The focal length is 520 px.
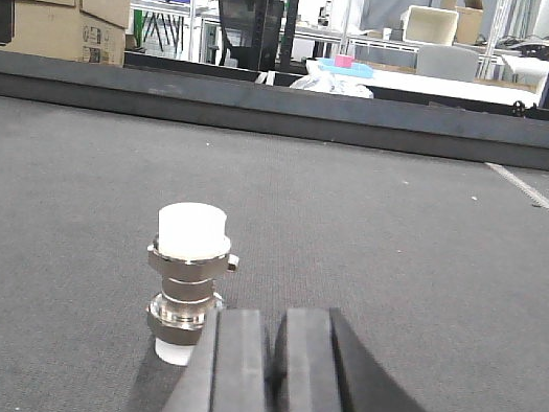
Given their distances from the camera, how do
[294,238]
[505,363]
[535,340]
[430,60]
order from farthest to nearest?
1. [430,60]
2. [294,238]
3. [535,340]
4. [505,363]

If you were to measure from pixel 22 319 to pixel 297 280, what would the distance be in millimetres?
215

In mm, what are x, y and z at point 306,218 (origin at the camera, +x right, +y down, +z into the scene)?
(37, 14, 583)

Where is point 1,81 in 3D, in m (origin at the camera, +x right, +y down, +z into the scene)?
(-0.456, -0.209, 0.870)

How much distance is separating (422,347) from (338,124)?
0.571 metres

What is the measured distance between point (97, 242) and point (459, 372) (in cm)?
32.0

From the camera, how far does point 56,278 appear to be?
409 millimetres

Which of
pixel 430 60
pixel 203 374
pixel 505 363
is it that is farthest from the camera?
pixel 430 60

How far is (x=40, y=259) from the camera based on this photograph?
16.98 inches

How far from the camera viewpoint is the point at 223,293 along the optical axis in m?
0.420

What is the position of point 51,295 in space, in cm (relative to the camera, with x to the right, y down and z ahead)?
(-16.6, 6.7, 38.7)

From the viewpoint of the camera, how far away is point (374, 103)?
2.910ft

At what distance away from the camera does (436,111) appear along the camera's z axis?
35.34 inches

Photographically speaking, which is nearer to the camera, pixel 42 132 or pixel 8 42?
pixel 42 132

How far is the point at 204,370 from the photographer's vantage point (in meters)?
0.089

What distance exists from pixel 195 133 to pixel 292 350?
77.4cm

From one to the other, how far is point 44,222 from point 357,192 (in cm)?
37.8

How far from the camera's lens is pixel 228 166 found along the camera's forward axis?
0.715m

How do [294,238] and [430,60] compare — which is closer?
[294,238]

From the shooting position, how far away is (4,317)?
0.358 meters

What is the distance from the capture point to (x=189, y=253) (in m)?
0.305

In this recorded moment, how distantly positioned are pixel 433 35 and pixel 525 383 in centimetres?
309.9
